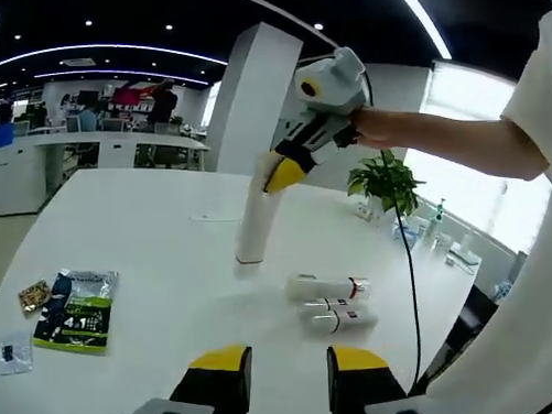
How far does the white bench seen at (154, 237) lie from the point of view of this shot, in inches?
About 17.4 in.
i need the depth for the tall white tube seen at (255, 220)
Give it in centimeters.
About 29.7 cm.
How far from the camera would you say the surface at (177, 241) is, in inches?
About 17.8 in.
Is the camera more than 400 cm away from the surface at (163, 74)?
Yes.
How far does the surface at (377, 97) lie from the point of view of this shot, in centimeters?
About 254.5 cm.
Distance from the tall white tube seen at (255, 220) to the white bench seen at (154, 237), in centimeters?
About 27.4 cm.
